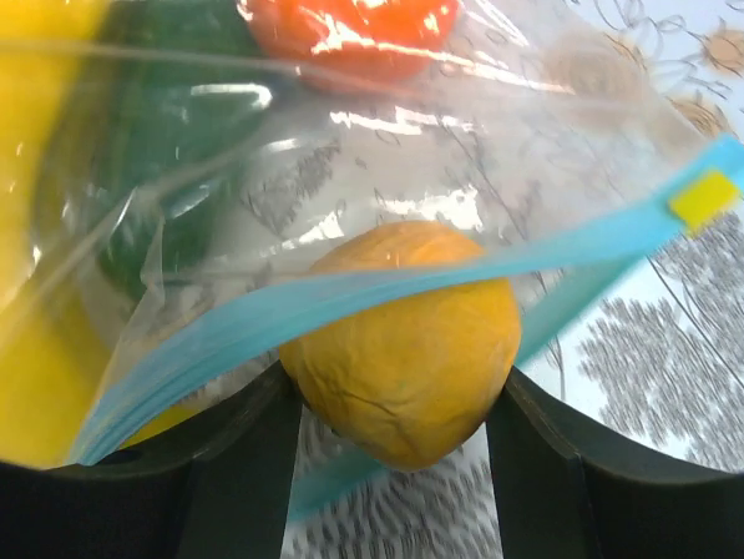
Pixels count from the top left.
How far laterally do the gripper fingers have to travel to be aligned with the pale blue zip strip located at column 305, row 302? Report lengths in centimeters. 2.0 centimeters to the left
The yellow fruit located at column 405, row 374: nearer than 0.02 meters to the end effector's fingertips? No
